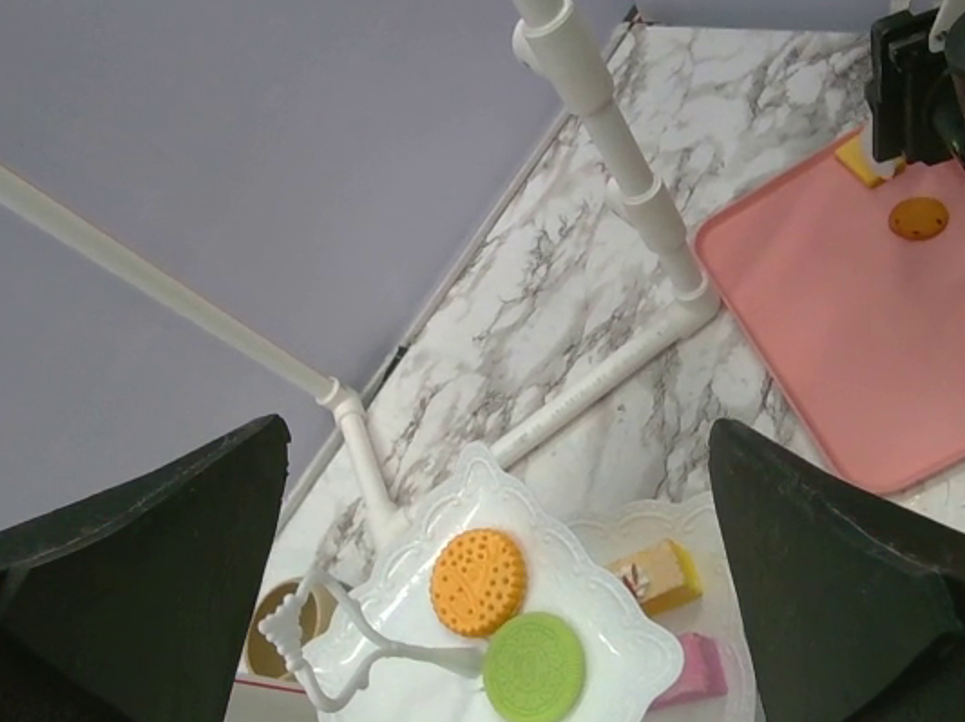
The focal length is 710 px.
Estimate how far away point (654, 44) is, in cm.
86.9
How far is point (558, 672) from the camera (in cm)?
28.6
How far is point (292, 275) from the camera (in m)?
0.72
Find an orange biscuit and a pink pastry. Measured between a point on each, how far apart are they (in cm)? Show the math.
Orange biscuit: pixel (480, 570), depth ≈ 32.1 cm
Pink pastry: pixel (701, 679), depth ≈ 35.0 cm
Difference across the image ≈ 12.5 cm
Depth difference = 35.0 − 32.1 = 2.9 cm
Straight-line distance = √(difference across the image² + depth difference²) = √(12.5² + 2.9²) = 12.8 cm
